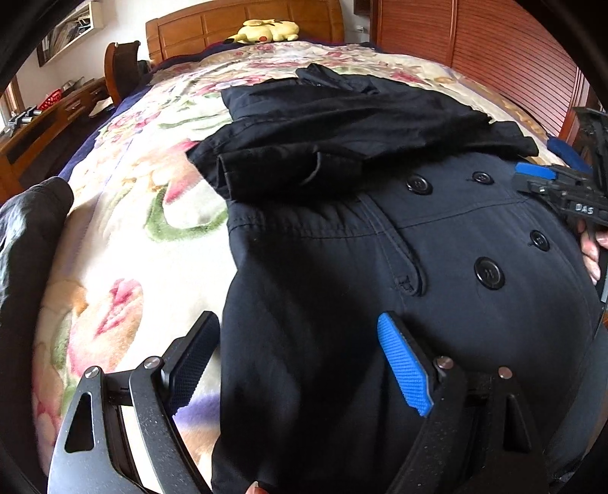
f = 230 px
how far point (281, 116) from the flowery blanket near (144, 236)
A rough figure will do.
16 centimeters
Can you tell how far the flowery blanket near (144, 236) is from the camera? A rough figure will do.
17 centimeters
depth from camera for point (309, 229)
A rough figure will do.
14 centimeters
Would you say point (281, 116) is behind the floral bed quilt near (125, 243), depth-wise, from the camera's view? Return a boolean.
true
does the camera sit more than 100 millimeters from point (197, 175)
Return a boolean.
true
